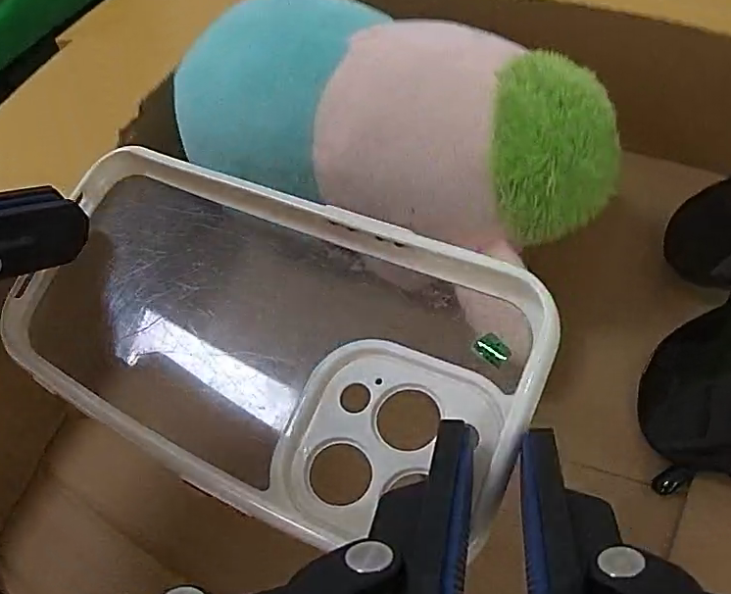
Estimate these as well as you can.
Seen from the camera, of the spot at x=530, y=354 and the spot at x=233, y=272 the further one is the spot at x=233, y=272.
Seen from the camera, of the spot at x=659, y=35 and the spot at x=262, y=495 the further one is the spot at x=659, y=35.
Seen from the camera, of the spot at x=108, y=67 and the spot at x=449, y=380 the further one is the spot at x=108, y=67.
The spot at x=328, y=380 appears at a camera distance of 14.7 cm.
